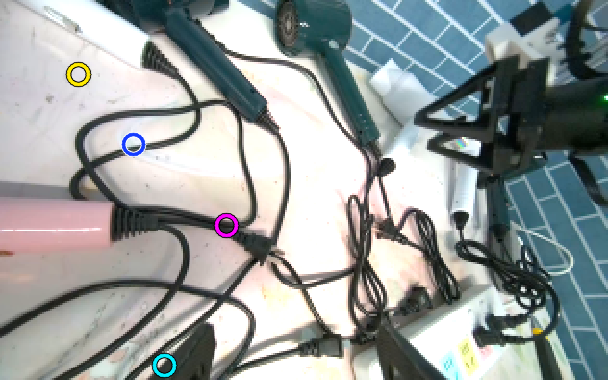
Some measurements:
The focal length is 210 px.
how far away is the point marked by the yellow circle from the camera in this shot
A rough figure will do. approx. 8 inches
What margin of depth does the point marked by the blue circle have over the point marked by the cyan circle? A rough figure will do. approx. 5 inches
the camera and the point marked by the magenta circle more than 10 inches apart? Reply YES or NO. NO
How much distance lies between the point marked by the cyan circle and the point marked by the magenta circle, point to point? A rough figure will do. approx. 6 inches
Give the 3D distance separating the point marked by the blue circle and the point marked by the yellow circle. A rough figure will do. approx. 3 inches
